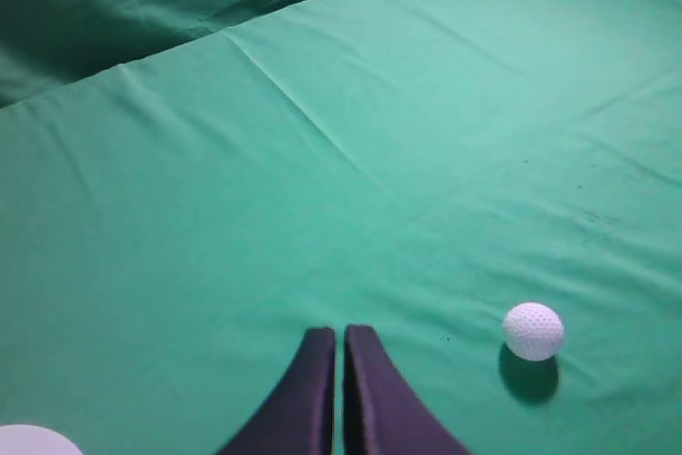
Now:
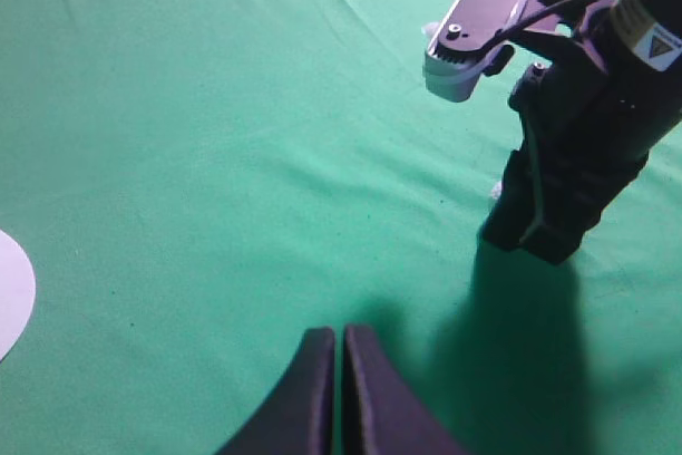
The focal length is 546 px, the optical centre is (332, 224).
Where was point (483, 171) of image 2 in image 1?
[481, 301]
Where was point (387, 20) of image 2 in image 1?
[372, 156]
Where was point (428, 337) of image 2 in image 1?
out of view
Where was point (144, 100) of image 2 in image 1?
[166, 276]
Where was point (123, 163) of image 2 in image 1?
[156, 345]
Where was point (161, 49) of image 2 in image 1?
[174, 220]
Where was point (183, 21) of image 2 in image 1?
[190, 187]
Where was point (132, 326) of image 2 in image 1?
out of view
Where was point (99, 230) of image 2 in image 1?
[144, 419]
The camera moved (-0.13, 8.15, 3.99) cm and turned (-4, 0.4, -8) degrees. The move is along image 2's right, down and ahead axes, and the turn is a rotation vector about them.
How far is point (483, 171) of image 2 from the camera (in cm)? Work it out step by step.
In image 1: (481, 301)
Lens distortion: small
With the camera's turn undone = (481, 301) rotated by (4, -0.4, 8) degrees = (466, 282)
Disparity in y = 282 - 171 = 111 px
Pixels from centre = 282 - 224 = 58 px
Depth = (focal length * move down - pixels from centre * move ahead) / disparity = (546 * 8.15 - 58 * 3.99) / 111 = (4449.9 - 231.42) / 111 = 4218.48 / 111 = 38.0 cm
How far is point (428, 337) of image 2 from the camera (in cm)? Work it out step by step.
In image 1: out of view, so can't triangulate
Depth by eye ≈ 30.8 cm
